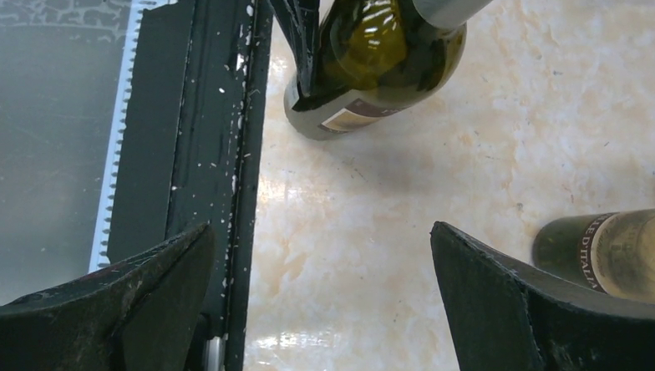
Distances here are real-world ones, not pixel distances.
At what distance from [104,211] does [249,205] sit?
0.448 ft

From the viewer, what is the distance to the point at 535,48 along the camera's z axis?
15.25 inches

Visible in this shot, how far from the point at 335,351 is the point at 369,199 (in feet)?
0.481

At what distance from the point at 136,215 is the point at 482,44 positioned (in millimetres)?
397

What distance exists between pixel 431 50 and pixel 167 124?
285 mm

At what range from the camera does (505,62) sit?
384mm

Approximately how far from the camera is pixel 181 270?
0.377ft

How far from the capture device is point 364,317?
1.121ft

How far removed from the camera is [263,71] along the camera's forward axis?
1.241ft

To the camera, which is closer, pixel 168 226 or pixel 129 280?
pixel 129 280

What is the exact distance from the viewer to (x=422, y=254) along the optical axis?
0.352 metres

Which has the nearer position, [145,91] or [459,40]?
[459,40]

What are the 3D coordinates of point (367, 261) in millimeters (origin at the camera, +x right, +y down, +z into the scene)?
(38, 73, 350)

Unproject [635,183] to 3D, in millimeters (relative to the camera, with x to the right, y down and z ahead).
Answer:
(320, -2, 367)

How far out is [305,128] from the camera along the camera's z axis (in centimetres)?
31.4

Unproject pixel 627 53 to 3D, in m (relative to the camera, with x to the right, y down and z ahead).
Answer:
(0.332, -0.146, 0.389)

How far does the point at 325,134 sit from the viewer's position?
308 millimetres

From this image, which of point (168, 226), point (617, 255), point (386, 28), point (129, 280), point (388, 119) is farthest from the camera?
point (388, 119)

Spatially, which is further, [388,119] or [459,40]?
[388,119]

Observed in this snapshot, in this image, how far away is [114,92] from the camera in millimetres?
364

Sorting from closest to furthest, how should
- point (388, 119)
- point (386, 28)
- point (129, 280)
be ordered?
point (129, 280), point (386, 28), point (388, 119)

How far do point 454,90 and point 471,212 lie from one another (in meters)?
0.129

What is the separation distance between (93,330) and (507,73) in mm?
419
